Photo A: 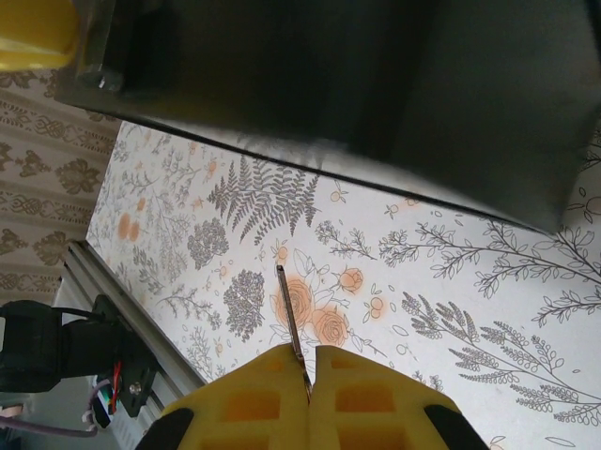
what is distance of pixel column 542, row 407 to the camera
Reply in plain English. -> 6.9 inches from the camera.
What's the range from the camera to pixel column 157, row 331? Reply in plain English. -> The depth is 16.8 inches.
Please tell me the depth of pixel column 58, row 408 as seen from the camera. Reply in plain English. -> The camera is 23.0 inches from pixel column 58, row 408.
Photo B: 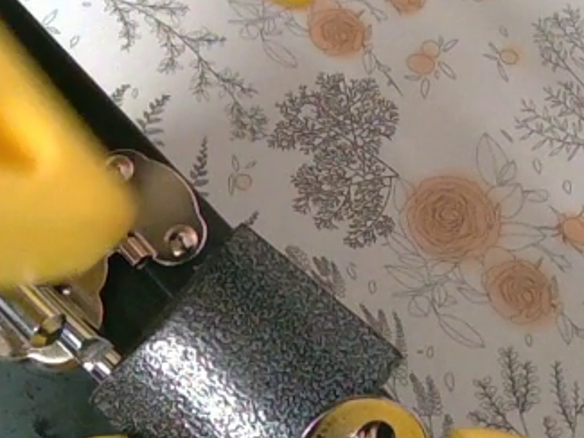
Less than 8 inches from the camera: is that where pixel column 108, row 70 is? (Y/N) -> N.
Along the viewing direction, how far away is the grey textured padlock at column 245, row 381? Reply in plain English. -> Close to 3.6 inches.
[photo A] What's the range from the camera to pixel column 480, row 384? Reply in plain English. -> Its depth is about 7.6 inches.
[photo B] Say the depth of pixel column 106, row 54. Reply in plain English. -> Approximately 13.0 inches.
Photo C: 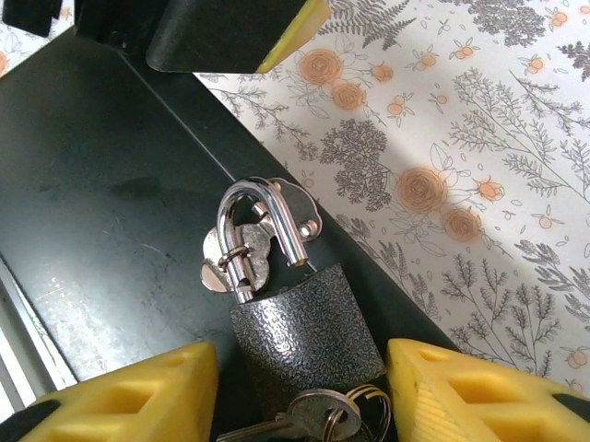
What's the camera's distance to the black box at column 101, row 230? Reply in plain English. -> It's roughly 4.6 inches from the lens.
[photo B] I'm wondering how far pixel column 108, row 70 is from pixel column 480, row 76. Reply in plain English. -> Straight line: 6.9 inches.
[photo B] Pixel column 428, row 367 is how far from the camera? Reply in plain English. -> Its depth is about 11.0 inches.
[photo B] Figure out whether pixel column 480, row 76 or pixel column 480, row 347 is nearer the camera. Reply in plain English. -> Pixel column 480, row 347 is the nearer one.
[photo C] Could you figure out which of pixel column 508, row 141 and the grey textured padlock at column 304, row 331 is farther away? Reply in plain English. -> My answer is pixel column 508, row 141.
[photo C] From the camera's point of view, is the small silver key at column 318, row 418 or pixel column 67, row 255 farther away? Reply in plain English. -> I think pixel column 67, row 255.
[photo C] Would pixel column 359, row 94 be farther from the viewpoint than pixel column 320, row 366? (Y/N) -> Y.
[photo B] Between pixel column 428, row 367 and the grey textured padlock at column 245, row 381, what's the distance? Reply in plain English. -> They're about 8.0 inches apart.
